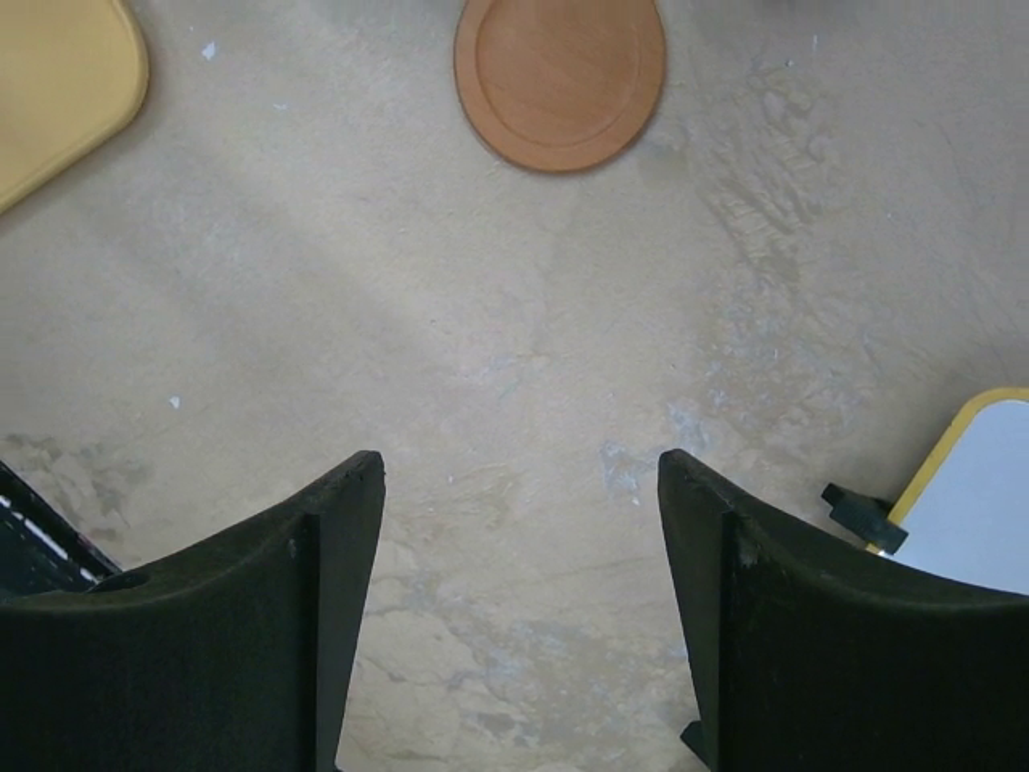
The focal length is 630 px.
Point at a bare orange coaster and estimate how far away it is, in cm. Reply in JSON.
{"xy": [560, 78], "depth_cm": 26.8}
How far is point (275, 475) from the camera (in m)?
0.33
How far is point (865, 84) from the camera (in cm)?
27.0
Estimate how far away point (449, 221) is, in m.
0.29
